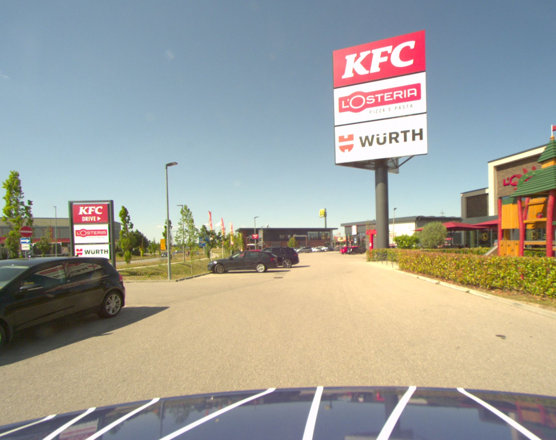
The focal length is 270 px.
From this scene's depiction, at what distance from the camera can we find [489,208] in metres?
25.3

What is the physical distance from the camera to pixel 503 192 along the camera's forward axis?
24.0m

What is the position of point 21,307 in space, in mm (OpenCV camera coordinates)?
(-4244, 1520, 5240)

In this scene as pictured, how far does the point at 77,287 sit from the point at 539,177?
14.1 metres

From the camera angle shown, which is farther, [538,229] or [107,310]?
[538,229]

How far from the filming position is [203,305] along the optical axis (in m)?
8.59

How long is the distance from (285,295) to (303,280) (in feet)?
13.5

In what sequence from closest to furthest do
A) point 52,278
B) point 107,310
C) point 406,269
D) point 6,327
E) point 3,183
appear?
point 6,327 < point 52,278 < point 107,310 < point 406,269 < point 3,183

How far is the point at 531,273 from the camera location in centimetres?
586

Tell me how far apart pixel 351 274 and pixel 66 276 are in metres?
12.6

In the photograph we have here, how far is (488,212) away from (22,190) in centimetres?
3861

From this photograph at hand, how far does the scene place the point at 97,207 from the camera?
17.6 m

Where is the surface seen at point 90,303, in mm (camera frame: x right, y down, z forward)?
(-3973, 1849, 6491)

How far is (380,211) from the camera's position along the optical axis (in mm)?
24659

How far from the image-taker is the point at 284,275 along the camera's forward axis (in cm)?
1694

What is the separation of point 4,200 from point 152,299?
17.8m

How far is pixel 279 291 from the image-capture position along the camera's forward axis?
1059 cm

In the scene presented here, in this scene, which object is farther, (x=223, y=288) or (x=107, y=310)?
(x=223, y=288)

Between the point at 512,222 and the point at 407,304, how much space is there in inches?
262

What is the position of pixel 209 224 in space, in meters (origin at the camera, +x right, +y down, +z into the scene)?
(-7.20, 0.66, 31.82)

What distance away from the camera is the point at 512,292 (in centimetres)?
637

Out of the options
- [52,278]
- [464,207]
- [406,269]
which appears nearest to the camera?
[52,278]
